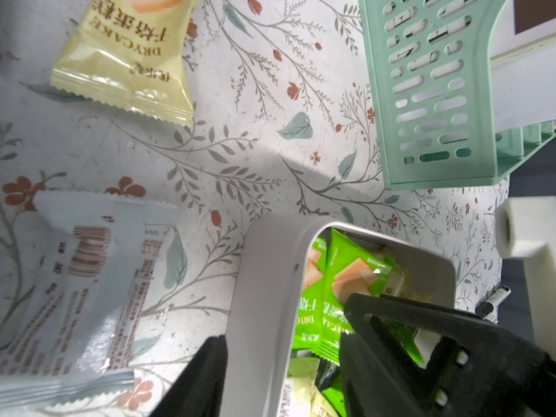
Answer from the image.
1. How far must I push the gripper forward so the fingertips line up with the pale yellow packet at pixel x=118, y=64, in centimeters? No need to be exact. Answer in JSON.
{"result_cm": 6}
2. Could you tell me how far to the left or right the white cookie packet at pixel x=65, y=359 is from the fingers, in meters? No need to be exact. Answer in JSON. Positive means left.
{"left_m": 0.09}
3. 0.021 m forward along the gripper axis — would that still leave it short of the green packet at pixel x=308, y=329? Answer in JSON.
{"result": true}
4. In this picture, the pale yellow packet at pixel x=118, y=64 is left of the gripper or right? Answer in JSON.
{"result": "left"}
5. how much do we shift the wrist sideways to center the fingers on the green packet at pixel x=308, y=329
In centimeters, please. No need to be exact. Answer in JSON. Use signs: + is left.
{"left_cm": -2}
